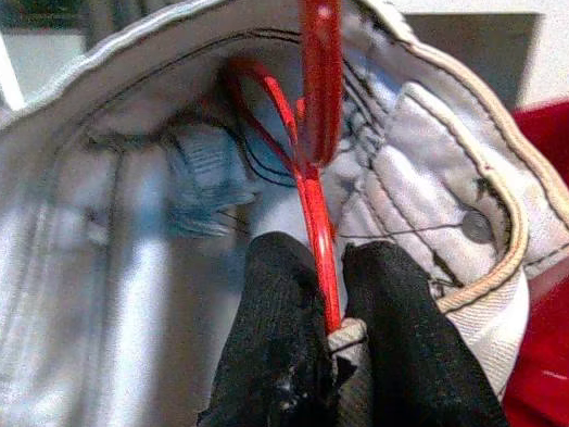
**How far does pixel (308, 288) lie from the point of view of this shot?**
7.6 cm

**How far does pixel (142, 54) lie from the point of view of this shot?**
11.3 cm

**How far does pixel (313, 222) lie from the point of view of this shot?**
9.0 cm

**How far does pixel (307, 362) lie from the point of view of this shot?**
6.3 cm

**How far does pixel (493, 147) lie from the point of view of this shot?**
9.9 cm

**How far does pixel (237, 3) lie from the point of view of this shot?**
10.5 cm

